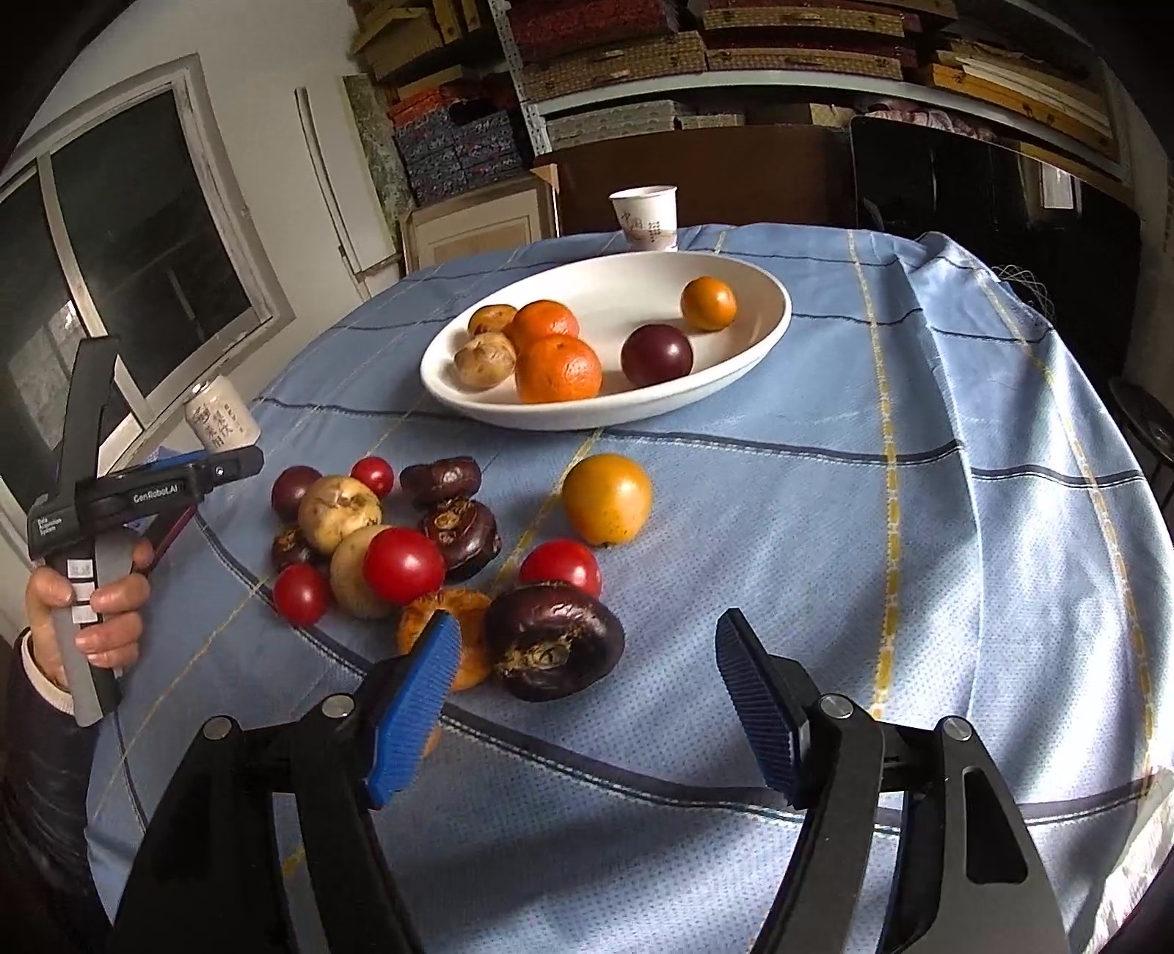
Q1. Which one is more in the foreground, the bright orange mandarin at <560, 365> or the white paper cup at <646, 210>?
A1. the bright orange mandarin

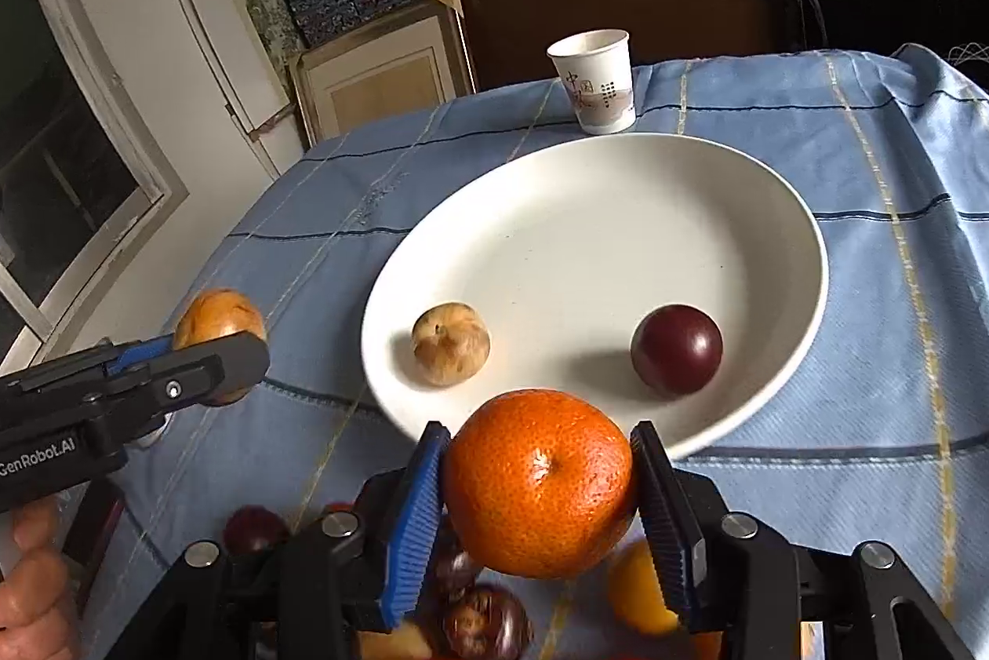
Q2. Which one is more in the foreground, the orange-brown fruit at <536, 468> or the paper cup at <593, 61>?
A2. the orange-brown fruit

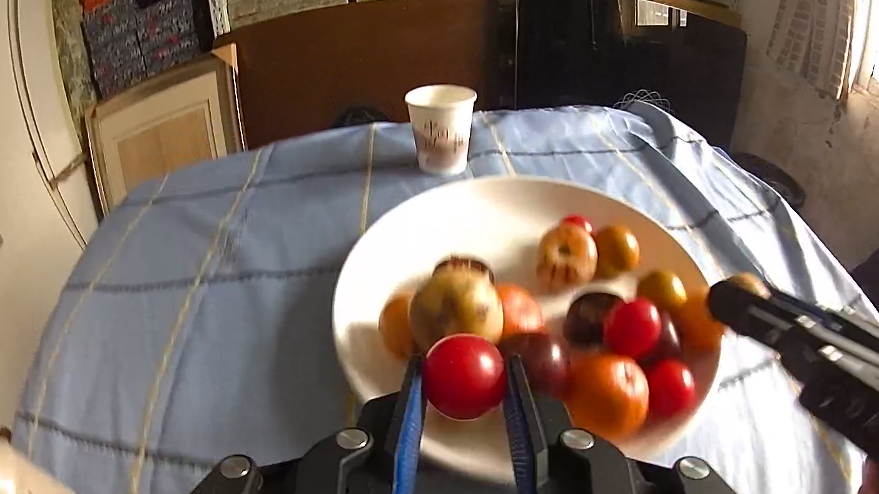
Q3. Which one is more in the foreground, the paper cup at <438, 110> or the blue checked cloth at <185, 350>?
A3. the blue checked cloth

